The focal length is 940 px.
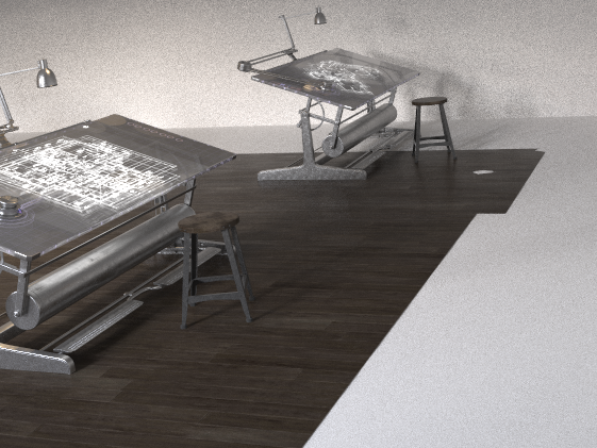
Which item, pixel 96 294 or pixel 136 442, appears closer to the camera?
pixel 136 442

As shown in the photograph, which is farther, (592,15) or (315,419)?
(592,15)

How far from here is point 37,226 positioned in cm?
452

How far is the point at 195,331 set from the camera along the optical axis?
4877 millimetres

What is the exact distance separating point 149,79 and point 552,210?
631 cm

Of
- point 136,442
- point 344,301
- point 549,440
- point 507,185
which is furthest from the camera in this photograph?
point 507,185

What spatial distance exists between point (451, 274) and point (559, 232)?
3.10 feet

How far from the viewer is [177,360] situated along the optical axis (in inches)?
179

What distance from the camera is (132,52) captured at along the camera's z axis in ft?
37.0

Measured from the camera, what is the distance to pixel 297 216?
6816 mm

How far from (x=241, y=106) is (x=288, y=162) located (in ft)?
7.93

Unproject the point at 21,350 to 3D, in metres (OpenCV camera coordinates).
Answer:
(-1.31, 0.59, 4.61)

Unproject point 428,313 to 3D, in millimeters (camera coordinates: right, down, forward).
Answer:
(654, 447, 4759)

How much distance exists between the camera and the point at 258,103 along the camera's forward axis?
426 inches

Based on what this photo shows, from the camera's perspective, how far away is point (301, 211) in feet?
22.8

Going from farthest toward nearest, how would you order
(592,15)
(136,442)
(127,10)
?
(127,10) > (592,15) > (136,442)

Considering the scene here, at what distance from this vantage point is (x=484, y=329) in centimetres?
449

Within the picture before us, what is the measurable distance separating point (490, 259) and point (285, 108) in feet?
18.4

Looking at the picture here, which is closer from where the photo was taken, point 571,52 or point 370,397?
point 370,397

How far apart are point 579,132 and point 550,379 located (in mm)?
5251

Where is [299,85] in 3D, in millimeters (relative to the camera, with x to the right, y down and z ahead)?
(8, -1142, 7728)

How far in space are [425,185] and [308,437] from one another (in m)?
3.91

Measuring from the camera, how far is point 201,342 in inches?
186
